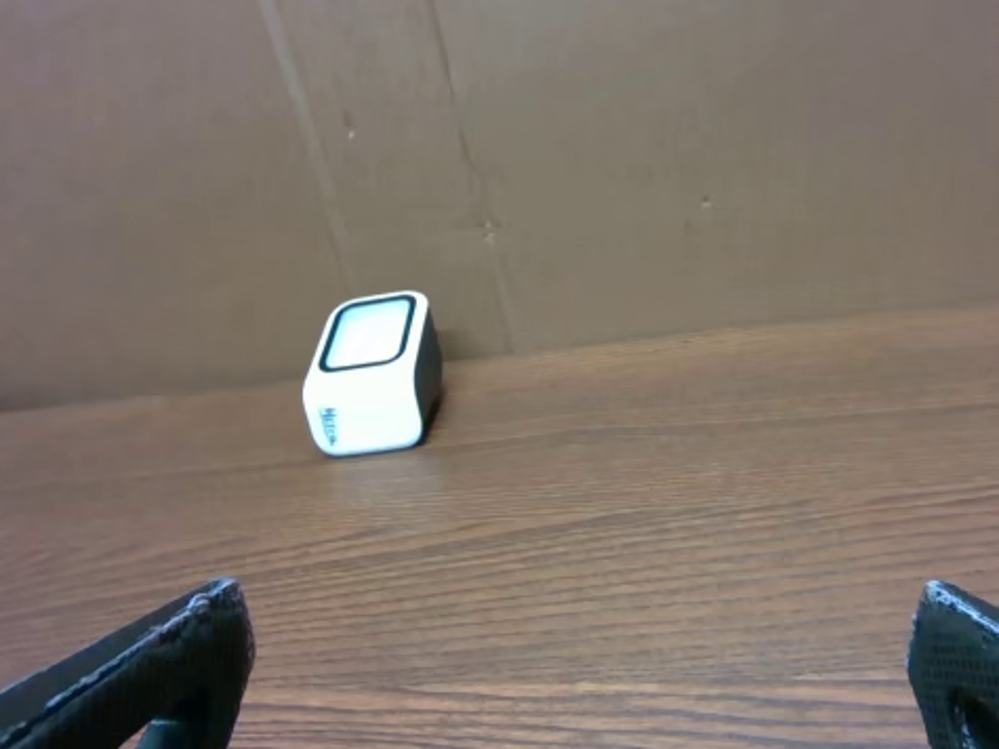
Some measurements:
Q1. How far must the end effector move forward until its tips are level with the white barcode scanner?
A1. 39.0 cm

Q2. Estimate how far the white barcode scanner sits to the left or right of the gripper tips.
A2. left 15.4 cm

